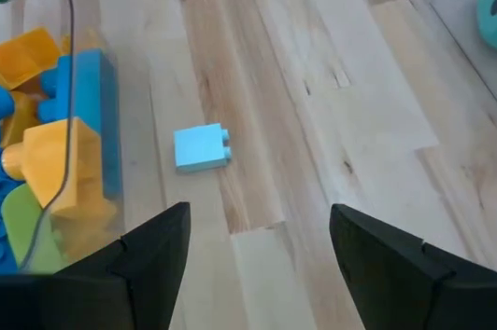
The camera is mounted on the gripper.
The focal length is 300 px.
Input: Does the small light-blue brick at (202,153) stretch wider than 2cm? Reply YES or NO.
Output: YES
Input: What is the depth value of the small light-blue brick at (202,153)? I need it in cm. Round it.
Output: 24cm
